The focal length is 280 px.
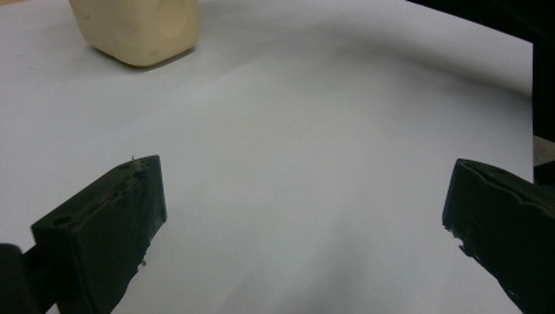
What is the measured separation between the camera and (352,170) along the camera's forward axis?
19.5cm

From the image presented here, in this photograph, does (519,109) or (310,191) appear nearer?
(310,191)

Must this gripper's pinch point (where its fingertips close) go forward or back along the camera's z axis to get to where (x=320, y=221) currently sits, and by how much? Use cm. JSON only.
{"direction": "forward", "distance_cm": 5.0}

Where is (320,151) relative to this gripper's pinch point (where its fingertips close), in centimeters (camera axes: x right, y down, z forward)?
(2.1, -1.1, 9.1)

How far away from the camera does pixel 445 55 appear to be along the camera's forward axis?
36.2cm

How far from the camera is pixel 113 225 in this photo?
2.48 inches

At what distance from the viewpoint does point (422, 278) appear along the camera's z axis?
0.148m

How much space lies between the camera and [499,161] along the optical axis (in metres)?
0.226

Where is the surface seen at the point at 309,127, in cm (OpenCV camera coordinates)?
(2.6, -2.2, 22.0)

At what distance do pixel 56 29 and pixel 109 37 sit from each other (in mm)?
95

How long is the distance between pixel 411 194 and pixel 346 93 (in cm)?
11.6

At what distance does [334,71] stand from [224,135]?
5.87 inches

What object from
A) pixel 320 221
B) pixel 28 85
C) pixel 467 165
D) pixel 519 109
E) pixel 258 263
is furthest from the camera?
pixel 519 109

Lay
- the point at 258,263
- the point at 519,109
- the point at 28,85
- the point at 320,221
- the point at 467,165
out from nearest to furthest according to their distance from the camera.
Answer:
the point at 467,165 < the point at 258,263 < the point at 320,221 < the point at 28,85 < the point at 519,109

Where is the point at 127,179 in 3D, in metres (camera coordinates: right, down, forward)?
(-0.038, 0.006, 0.071)

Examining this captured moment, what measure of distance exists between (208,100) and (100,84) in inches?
3.38

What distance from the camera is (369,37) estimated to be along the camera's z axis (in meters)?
0.366

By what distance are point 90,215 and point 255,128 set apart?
15.9 cm

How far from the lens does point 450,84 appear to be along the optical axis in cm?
30.8

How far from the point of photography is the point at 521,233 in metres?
0.064

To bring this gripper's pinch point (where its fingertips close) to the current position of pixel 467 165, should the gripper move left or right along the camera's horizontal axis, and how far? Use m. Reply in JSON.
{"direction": "right", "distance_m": 0.043}

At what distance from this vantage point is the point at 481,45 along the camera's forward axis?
16.16 inches

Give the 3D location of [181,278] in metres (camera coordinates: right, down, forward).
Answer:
(-0.044, 0.056, 0.131)

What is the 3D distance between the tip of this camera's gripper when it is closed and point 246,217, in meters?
0.059

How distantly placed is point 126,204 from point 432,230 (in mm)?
169

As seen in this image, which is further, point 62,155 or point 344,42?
point 344,42

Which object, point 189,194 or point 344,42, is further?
point 344,42
